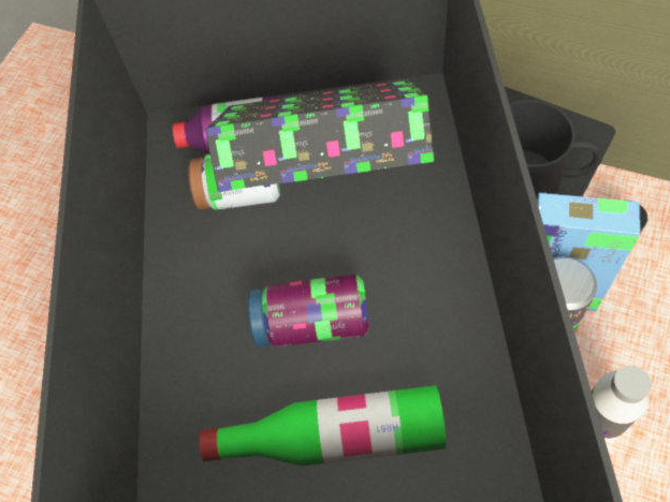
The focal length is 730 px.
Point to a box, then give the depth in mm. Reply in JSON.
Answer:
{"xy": [320, 135], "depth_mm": 659}

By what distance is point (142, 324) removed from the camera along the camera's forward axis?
0.811m

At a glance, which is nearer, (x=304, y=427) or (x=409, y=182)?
(x=304, y=427)

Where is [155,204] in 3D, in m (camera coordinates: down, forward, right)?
(-0.057, 0.888, -0.219)

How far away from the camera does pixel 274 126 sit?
65.6 cm

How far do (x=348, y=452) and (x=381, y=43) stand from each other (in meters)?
0.492

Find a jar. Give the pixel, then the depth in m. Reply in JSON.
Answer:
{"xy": [308, 311], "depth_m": 0.733}

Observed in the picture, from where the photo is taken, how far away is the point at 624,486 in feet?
2.274

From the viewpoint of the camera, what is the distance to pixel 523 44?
48.20 inches

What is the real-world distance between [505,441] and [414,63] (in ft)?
1.572

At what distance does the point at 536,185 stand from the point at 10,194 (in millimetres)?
638

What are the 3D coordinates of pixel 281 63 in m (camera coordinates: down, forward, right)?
(-0.232, 0.906, -0.066)

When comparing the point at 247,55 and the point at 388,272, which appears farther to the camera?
the point at 247,55

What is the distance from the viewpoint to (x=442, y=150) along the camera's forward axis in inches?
35.11

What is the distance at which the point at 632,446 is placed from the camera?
710 millimetres

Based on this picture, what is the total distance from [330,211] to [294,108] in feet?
0.624

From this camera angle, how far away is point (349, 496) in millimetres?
705

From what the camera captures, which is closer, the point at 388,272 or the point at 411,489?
the point at 411,489

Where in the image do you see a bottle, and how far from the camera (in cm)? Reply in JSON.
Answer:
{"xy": [336, 429], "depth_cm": 67.7}

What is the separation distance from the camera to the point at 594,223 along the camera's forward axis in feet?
2.111
